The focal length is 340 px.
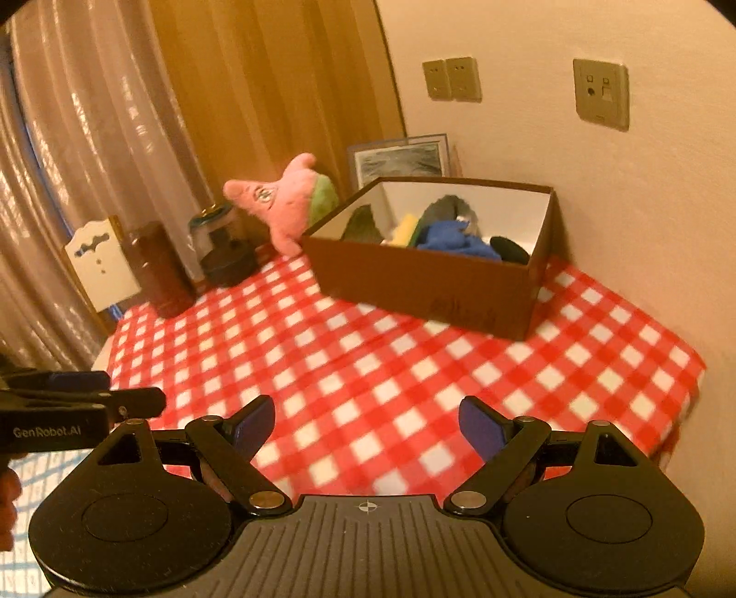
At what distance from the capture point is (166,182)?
1.27 meters

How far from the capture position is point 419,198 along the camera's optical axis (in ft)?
2.06

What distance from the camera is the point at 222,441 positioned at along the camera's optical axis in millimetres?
79

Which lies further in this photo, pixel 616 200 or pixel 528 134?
pixel 528 134

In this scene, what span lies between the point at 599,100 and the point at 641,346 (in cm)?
32.6

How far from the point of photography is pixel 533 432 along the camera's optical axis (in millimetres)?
83

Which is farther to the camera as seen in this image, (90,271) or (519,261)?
(90,271)

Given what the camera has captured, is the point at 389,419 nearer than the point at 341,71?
Yes

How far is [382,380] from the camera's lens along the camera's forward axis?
0.42 m

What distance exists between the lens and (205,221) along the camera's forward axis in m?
0.61

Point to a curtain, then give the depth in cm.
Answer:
(92,152), 100.7 cm

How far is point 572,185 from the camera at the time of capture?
16.85 inches

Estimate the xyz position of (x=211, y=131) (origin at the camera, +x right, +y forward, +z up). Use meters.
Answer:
(-0.333, 0.608, 0.404)

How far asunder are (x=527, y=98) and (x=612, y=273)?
30.2 cm

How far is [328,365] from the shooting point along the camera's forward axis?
0.46m

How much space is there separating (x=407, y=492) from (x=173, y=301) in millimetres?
600

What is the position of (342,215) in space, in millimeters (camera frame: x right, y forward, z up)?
(-42, 582, 182)

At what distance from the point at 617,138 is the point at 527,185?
0.19m
